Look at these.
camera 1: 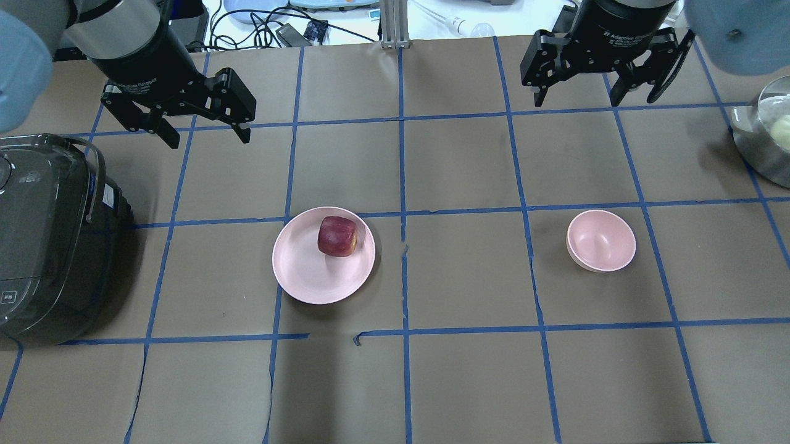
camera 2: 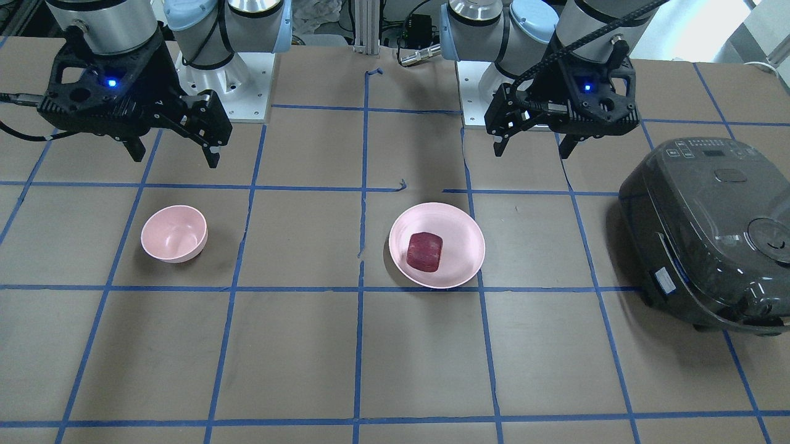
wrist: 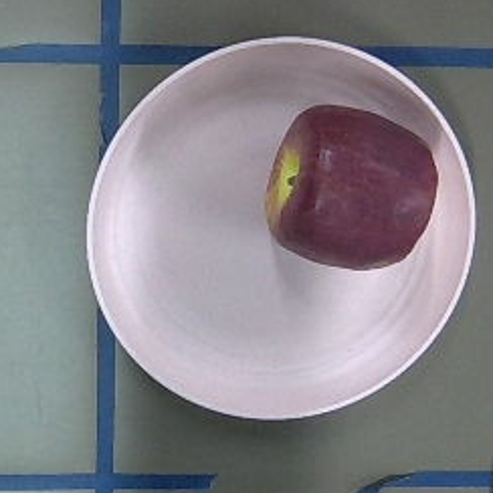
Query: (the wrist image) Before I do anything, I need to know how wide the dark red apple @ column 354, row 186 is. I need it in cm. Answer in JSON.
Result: {"result_cm": 8.0}
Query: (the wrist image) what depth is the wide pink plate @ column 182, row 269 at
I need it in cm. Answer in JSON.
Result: {"result_cm": 50.1}
